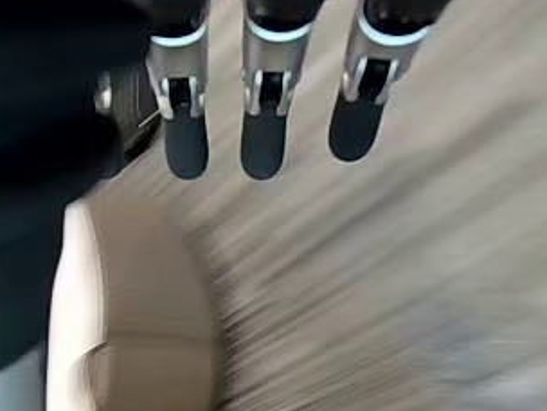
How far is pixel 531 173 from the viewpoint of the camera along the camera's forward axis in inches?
24.17

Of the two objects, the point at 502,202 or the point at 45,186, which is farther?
the point at 502,202

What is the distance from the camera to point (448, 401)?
58.6cm

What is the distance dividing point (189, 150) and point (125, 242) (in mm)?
659

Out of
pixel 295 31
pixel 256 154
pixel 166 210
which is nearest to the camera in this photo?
pixel 295 31

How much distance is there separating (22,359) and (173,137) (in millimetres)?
85

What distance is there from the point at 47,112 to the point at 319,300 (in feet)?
2.175

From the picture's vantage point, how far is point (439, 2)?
9.6 cm

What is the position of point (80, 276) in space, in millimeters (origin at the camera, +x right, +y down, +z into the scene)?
(-254, 92, 717)

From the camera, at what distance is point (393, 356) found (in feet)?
2.065

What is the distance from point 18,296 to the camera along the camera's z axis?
0.063 m

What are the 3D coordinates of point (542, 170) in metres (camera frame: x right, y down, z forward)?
(0.246, -0.028, 0.610)

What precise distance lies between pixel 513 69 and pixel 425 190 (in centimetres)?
13.8

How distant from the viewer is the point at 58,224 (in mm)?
59

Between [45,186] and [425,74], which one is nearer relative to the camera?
[45,186]

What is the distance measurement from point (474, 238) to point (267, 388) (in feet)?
0.953

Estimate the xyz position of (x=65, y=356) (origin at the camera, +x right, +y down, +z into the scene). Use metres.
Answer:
(-0.262, 0.190, 0.676)

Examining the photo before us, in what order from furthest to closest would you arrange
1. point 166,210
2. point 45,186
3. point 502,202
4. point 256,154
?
point 166,210, point 502,202, point 256,154, point 45,186

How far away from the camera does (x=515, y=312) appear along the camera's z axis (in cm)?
58.0

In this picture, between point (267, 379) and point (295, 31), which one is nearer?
point (295, 31)

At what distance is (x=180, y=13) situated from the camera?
0.232 ft

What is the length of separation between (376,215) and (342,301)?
10.6cm

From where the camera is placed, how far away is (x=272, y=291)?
738 mm
